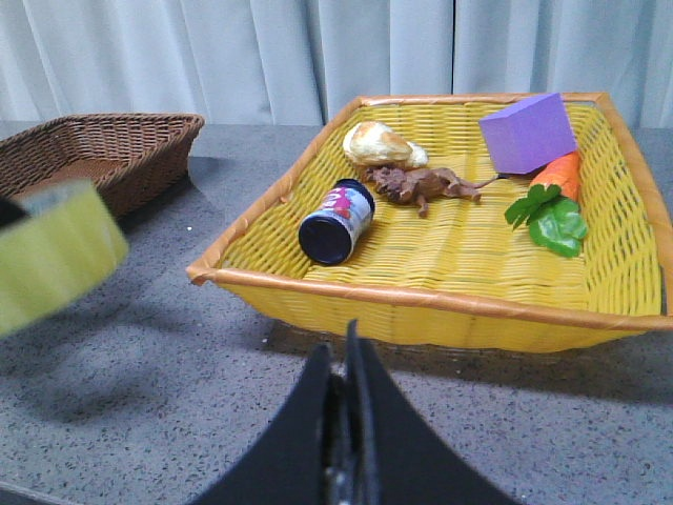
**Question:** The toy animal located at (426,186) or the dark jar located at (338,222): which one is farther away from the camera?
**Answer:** I think the toy animal.

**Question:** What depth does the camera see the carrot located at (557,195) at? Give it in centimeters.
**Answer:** Estimated at 44.2 cm.

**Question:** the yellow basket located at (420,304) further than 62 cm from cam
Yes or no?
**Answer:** no

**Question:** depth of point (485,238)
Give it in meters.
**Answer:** It's 0.458 m away.

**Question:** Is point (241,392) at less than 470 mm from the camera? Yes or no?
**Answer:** yes

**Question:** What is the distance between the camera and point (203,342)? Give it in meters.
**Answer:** Estimated at 0.381 m.

